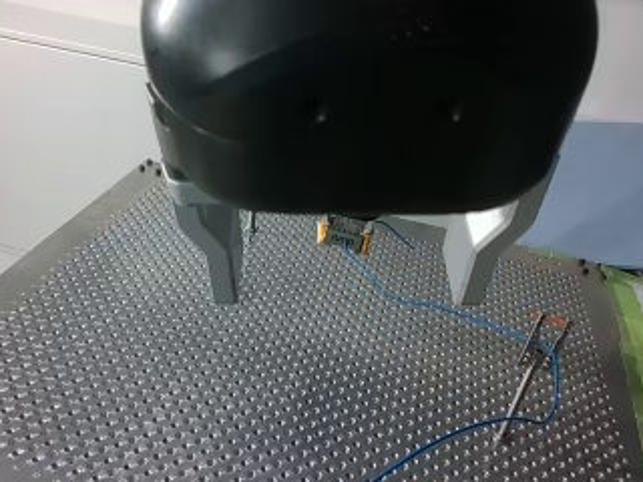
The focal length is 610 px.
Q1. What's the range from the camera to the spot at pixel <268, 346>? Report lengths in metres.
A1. 0.727 m.

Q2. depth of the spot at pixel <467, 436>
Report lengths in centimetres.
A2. 65.3 cm.

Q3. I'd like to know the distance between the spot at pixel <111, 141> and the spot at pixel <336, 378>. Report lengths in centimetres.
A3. 118.8 cm.

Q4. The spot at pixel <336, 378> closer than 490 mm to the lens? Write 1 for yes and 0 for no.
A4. 0

